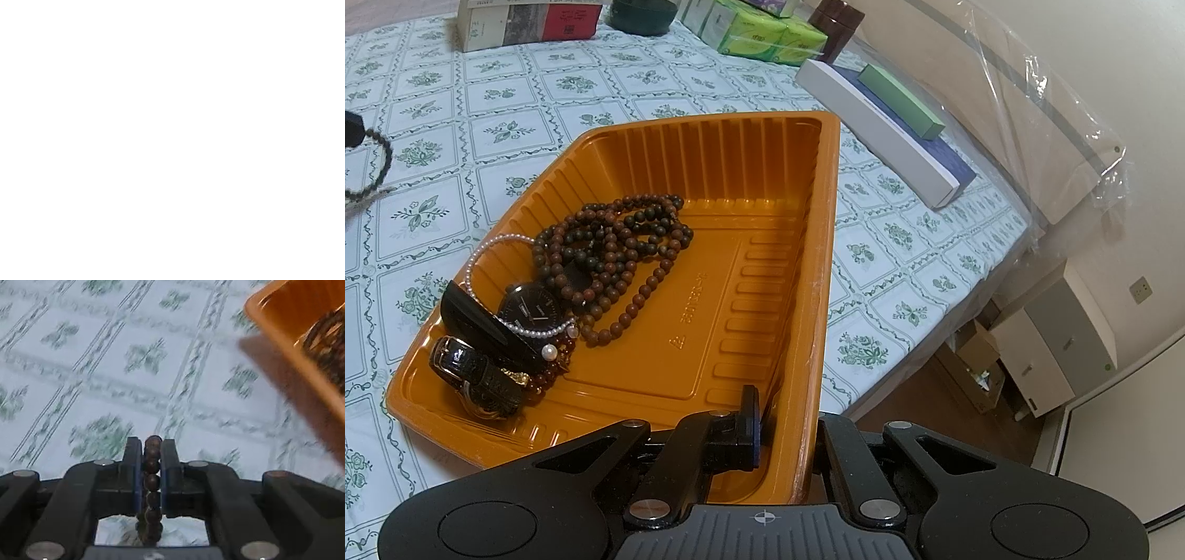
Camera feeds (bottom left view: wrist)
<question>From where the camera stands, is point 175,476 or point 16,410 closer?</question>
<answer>point 175,476</answer>
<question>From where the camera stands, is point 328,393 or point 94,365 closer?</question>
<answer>point 328,393</answer>
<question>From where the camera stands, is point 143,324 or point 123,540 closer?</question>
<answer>point 123,540</answer>
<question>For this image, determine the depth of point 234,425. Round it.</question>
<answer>approximately 28 cm</answer>
